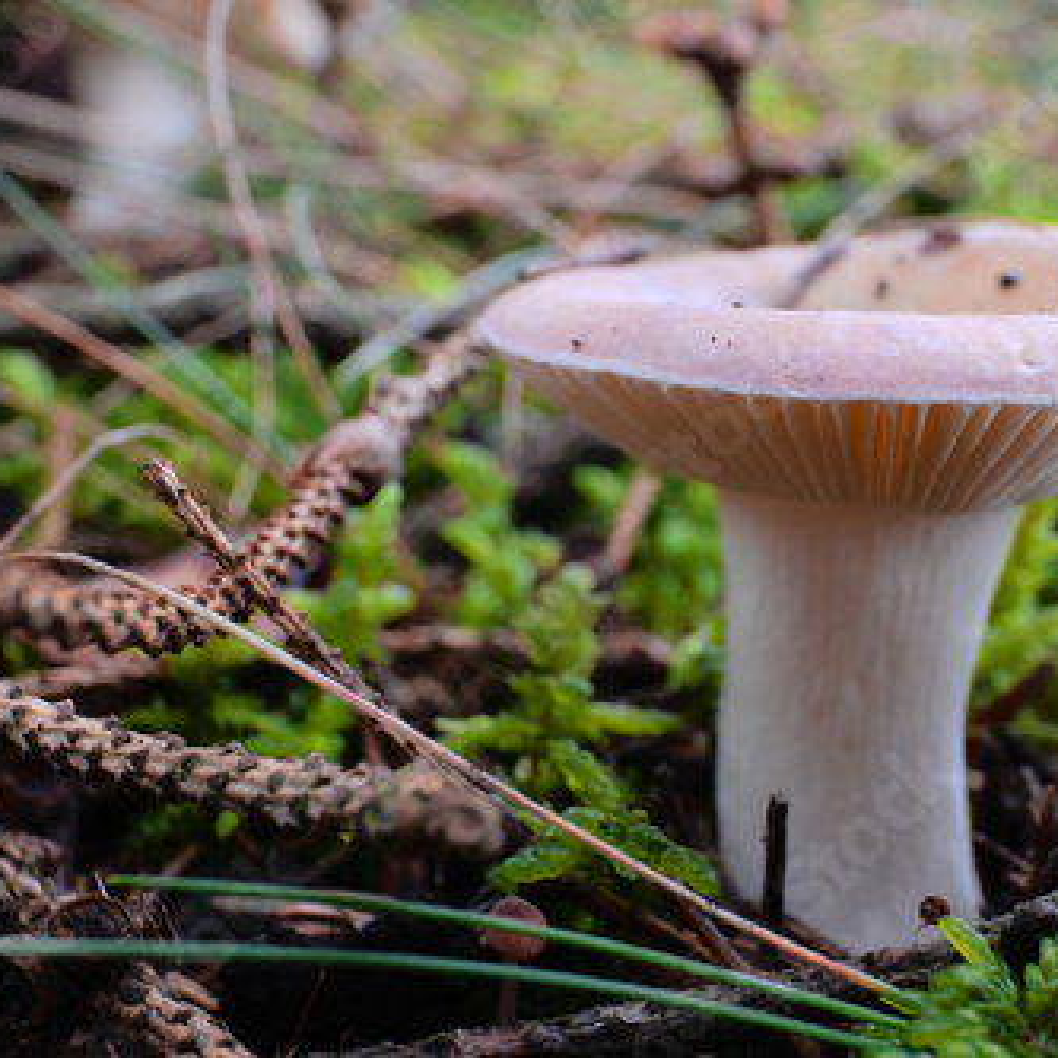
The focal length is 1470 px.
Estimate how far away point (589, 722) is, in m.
0.148
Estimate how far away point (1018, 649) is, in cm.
16.9
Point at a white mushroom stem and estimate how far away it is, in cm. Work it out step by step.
Pixel: (853, 703)
Endpoints: (853, 948), (856, 506)
Span in the image = √((856 - 853)² + (948 - 506)²) = 442 px
Actual span ≈ 4.2 cm
Depth = focal length · actual span / span in the image = 1470 · 4.2 / 442 = 14.0 cm
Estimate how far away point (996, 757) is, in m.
0.162
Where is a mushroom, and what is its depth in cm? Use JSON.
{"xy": [897, 490], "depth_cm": 12.8}
